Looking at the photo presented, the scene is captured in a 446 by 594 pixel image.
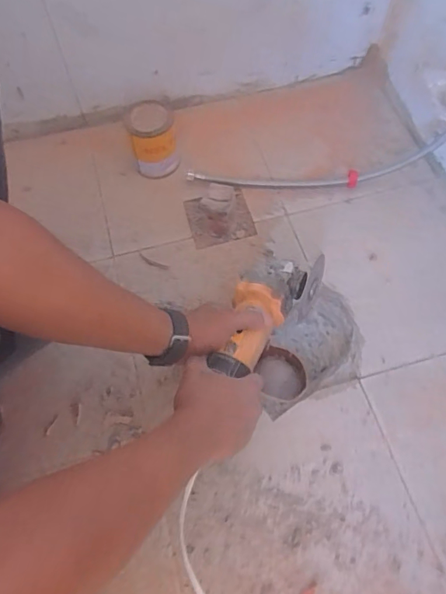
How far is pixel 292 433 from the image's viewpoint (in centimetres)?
60.0

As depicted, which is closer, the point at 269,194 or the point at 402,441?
the point at 402,441

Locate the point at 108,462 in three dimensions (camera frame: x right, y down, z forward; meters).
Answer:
(-0.091, 0.131, 0.357)

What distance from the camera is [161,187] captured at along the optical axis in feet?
2.648

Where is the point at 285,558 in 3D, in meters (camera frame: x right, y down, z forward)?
(0.074, 0.311, 0.535)

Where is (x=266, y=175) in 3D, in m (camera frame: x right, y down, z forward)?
(0.080, -0.223, 0.825)

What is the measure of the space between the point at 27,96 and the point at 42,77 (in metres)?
0.047

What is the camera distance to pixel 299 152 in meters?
0.836

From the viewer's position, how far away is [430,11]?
78.6 cm

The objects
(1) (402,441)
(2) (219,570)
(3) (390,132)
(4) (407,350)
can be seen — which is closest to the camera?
(2) (219,570)

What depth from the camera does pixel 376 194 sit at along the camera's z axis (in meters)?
0.778

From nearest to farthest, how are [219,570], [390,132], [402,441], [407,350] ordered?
[219,570]
[402,441]
[407,350]
[390,132]

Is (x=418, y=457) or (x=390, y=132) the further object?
(x=390, y=132)

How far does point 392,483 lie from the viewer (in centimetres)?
57.1

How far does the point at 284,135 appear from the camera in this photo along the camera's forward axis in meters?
0.856

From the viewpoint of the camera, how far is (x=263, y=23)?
2.615 feet

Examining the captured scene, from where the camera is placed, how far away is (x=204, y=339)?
1.736 feet

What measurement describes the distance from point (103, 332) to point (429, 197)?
60.8cm

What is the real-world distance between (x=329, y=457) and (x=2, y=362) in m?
0.471

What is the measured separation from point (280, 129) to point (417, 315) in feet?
1.425

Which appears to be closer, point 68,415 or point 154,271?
point 68,415

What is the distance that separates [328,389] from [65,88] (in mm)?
679

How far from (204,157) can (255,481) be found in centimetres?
57.0
